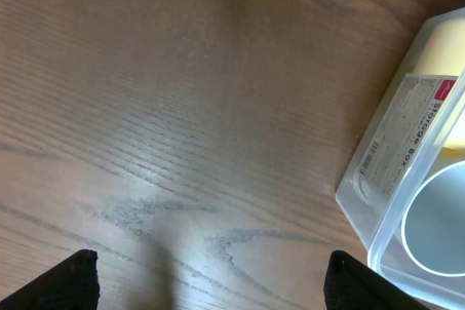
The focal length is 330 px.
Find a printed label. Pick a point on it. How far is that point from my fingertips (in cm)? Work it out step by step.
Where the fingertips would meet: pixel (203, 268), depth ≈ 9.5 cm
Printed label: pixel (424, 89), depth ≈ 20.9 cm
Ahead = object depth − fingertip depth = 20.9 − 9.5 = 11.4 cm
Right of the fingertips ≈ 13.8 cm
Down from the fingertips ≈ -7.2 cm
Straight-line distance = √(ahead² + right² + down²) = √(11.4² + 13.8² + (-7.2)²) = 19.3 cm
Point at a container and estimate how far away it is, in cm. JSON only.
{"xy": [370, 194], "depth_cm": 22.4}
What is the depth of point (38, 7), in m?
0.249
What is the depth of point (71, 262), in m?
0.086
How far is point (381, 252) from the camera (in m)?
0.190
